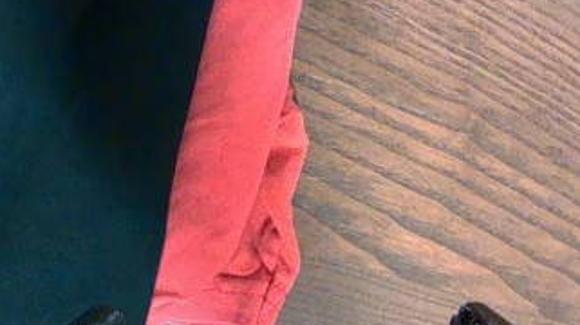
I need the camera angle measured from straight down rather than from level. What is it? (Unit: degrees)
20 degrees
